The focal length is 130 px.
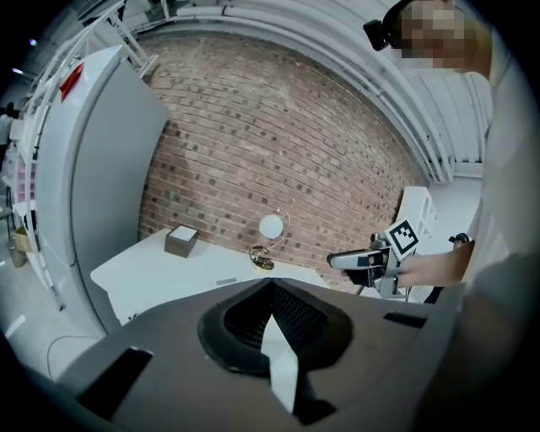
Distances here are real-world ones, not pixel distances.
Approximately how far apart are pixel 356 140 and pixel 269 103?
0.781 meters

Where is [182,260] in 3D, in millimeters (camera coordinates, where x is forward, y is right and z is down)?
(538, -441, 219)

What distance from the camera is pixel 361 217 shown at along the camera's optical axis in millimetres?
1047

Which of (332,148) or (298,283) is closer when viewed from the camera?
(298,283)

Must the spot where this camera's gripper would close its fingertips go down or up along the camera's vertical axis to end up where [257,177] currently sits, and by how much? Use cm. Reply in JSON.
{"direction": "up", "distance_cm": 30.4}

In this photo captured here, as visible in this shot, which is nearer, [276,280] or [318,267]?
[276,280]

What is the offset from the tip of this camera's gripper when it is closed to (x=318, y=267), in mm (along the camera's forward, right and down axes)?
(941, 408, 399)

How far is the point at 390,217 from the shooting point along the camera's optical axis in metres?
1.157

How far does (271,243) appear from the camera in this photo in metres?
0.913

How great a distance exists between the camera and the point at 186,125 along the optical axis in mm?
638

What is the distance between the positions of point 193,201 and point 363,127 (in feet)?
5.021

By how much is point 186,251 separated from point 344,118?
147.3cm

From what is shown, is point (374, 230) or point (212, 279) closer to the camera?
point (212, 279)

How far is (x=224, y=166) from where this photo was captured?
748mm

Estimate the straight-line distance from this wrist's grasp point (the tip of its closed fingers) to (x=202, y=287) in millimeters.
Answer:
505

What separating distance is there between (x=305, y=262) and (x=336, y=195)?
60.6 cm

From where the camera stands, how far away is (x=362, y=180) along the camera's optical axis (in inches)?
38.36

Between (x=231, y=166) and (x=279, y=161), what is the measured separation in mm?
315

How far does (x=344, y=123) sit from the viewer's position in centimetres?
84.0

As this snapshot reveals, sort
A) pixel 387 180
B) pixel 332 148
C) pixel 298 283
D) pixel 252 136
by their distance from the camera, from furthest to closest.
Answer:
pixel 387 180
pixel 332 148
pixel 252 136
pixel 298 283

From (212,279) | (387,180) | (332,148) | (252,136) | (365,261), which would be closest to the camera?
(365,261)

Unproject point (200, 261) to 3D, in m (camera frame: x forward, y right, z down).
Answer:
(0.592, -0.371, 0.239)

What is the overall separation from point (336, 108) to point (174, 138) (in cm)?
124.5

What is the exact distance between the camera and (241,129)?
0.718 m

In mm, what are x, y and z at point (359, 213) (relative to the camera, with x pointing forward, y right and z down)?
(1032, 797, -21)

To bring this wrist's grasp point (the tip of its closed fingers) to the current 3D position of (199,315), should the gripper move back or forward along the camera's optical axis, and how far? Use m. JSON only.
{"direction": "back", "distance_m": 0.060}

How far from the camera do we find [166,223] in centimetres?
73.1
